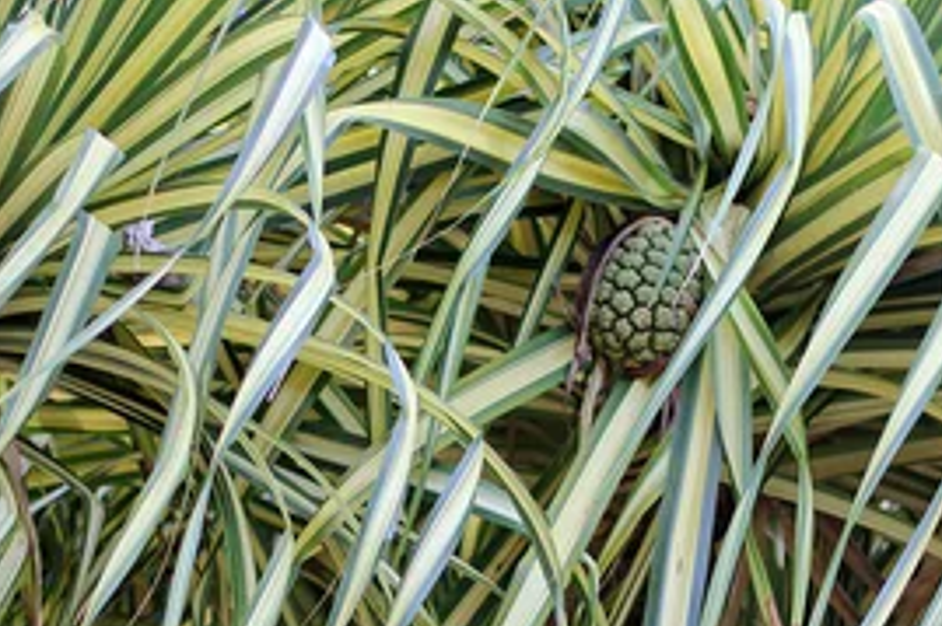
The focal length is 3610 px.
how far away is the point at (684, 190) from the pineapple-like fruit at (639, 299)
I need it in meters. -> 0.13 m.
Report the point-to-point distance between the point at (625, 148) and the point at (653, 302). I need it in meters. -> 0.16 m.
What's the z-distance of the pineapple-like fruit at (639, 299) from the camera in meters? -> 3.72 m.
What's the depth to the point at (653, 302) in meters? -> 3.71 m.
